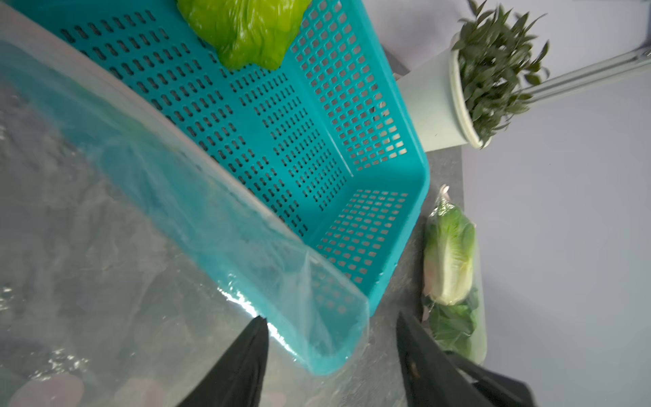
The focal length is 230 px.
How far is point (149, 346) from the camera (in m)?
0.19
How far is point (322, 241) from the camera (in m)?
0.29
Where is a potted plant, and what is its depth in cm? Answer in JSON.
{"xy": [464, 95], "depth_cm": 31.5}
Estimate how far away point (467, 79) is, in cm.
31.5
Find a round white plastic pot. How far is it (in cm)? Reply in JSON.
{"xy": [430, 86], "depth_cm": 34.1}
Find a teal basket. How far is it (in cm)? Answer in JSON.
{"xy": [308, 129], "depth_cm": 31.1}
